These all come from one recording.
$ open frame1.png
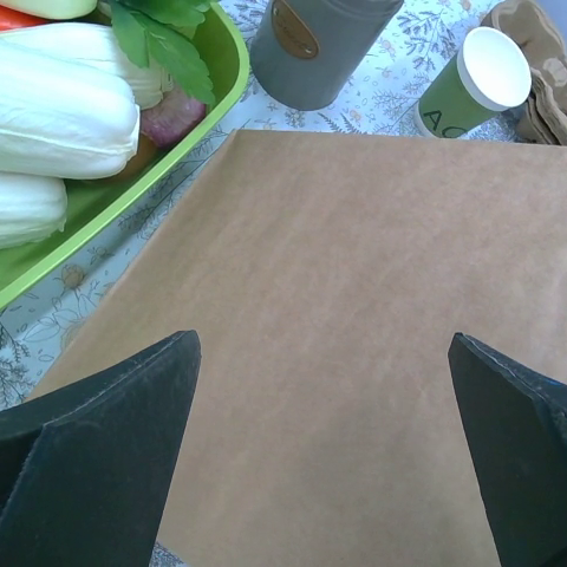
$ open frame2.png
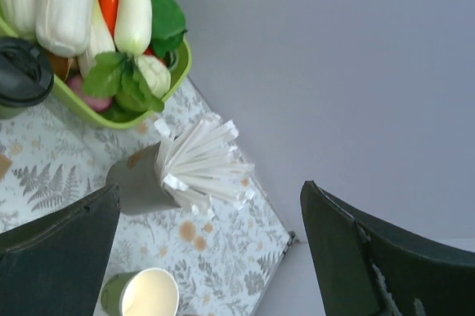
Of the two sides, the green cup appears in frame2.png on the left.
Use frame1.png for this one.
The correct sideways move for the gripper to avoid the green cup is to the left.
